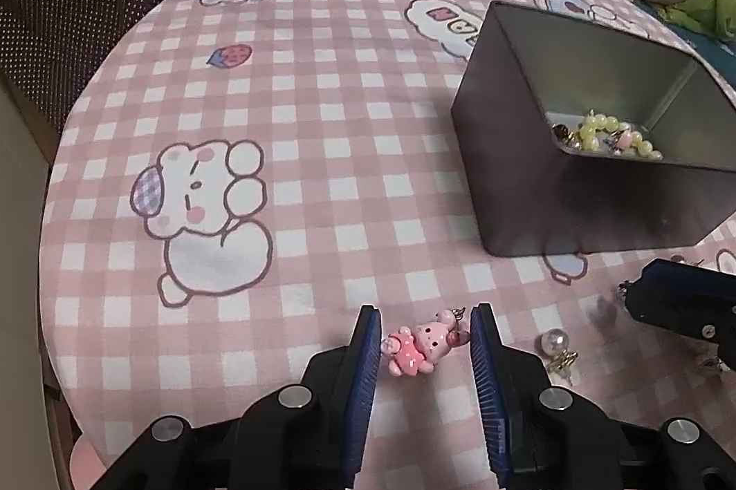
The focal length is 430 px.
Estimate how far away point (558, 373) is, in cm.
15.7
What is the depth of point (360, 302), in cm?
15.7
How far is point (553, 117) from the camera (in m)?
0.244
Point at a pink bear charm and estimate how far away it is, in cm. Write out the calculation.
Position in the image: (405, 360)
Opposite edges: (389, 334), (415, 374)
Size in pixels = sqrt((415 - 389)^2 + (374 - 334)^2) = 48 px
Real size: about 1.5 cm
Depth = focal length * real size / size in pixels = 430 * 1.5 / 48 = 13.4 cm
